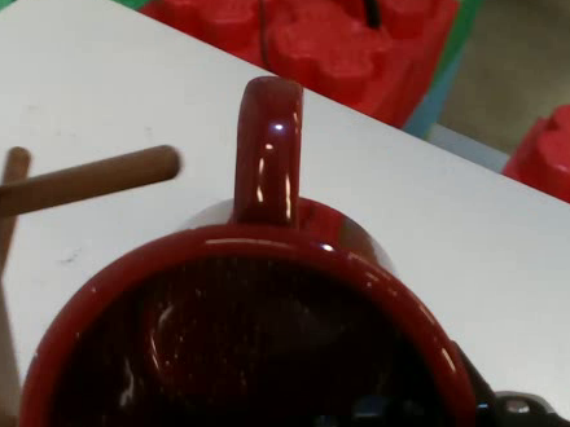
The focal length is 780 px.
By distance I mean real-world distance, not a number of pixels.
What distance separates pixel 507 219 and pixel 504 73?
47.43 inches

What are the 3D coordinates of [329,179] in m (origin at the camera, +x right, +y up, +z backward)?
(0.037, 0.028, -0.649)

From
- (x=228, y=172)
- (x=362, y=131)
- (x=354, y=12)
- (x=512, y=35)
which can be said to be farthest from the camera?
(x=512, y=35)

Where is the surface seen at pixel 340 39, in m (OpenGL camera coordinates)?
(0.059, 0.188, -0.857)

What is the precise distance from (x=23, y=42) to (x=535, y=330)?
1.649ft

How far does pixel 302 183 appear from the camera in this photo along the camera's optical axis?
2.107ft

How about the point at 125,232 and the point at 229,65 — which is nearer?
the point at 125,232

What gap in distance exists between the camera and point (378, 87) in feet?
2.846

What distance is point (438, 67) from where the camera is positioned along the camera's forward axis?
111.2cm

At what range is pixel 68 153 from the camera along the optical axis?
2.064 ft

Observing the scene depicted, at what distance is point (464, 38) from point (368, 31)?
0.362 m

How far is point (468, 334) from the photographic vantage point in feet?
1.827

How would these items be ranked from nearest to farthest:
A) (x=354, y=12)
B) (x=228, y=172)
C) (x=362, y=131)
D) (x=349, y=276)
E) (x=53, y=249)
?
(x=349, y=276), (x=53, y=249), (x=228, y=172), (x=362, y=131), (x=354, y=12)

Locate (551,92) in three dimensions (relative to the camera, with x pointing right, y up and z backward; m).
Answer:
(0.584, 0.266, -1.743)

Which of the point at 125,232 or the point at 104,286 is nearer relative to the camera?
the point at 104,286

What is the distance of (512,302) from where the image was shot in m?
0.583

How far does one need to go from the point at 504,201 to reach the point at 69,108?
0.373 m

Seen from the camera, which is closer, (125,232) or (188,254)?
(188,254)

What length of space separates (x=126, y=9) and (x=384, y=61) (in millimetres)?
283

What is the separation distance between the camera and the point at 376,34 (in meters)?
0.876

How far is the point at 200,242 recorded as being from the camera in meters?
0.144

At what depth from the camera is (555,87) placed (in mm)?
1756

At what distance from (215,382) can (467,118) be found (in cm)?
151.2
